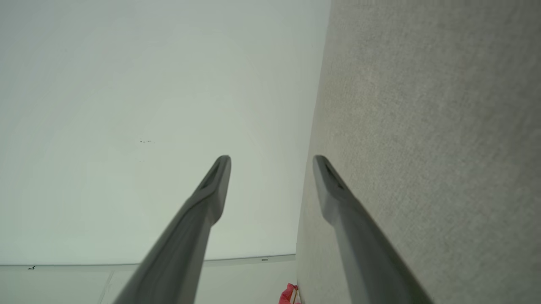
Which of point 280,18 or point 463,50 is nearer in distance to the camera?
point 463,50

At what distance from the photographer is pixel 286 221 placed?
0.94m

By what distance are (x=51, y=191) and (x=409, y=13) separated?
1104 millimetres

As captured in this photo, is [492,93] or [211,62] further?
[211,62]

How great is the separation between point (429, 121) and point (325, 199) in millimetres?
103

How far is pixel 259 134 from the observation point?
0.69m

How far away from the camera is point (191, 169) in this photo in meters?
0.74

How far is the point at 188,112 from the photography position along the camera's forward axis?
627 mm

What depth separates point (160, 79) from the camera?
1.862ft

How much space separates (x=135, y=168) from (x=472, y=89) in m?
0.84

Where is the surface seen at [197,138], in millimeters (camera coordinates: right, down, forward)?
(-237, -40, 675)

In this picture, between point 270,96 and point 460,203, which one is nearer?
point 460,203

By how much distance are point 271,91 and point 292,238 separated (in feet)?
2.42

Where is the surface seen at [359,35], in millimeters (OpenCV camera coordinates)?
(91, -115, 203)

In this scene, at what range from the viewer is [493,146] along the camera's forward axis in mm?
98

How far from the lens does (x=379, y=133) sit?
17.9cm

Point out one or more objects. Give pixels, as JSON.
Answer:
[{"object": "garment", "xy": [288, 295]}]

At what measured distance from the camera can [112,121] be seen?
2.016ft
